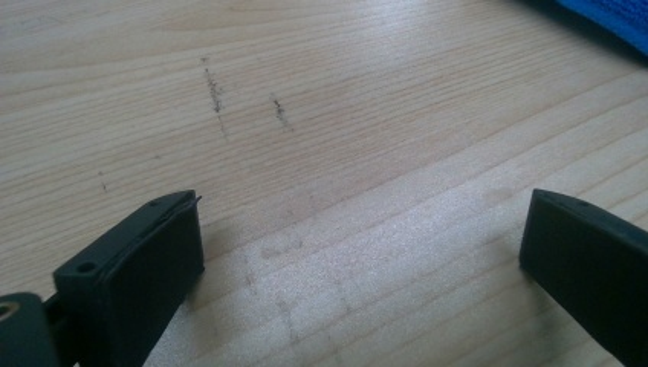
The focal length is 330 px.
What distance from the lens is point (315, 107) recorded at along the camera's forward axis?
4.82 inches

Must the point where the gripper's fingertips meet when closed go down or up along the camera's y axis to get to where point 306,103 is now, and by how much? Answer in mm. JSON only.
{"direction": "up", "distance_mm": 37}

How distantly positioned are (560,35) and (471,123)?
6.3 cm

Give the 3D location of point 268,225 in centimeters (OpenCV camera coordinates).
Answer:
(-1.7, 1.3, 10.2)

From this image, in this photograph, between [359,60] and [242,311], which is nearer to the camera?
[242,311]

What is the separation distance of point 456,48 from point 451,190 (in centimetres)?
6.5

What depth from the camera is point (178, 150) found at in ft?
0.378

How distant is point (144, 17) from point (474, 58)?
0.142 metres

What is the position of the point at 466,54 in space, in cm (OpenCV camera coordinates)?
(5.7, -5.2, 13.3)

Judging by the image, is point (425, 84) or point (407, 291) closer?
point (407, 291)

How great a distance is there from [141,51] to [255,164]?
0.076 metres

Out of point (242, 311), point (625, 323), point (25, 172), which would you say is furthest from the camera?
point (25, 172)

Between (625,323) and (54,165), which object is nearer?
(625,323)

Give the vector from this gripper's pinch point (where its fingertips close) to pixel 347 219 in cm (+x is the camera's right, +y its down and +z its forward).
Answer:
(-0.2, 0.4, -1.0)

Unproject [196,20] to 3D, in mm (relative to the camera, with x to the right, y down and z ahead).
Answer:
(-56, -71, 144)

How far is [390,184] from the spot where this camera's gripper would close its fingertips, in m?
0.015

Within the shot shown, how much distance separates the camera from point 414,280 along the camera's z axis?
0.310ft

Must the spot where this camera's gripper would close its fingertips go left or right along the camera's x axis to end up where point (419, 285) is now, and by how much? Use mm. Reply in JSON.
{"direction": "right", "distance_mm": 17}

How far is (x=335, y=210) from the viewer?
0.105 metres

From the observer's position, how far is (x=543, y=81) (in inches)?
4.98

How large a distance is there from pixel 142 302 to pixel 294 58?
0.339 feet

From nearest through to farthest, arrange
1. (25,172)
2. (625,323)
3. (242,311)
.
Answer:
(625,323)
(242,311)
(25,172)

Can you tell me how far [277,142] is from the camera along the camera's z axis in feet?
0.380

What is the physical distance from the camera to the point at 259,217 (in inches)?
4.08

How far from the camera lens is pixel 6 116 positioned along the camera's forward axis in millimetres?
122

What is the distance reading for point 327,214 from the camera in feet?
0.341
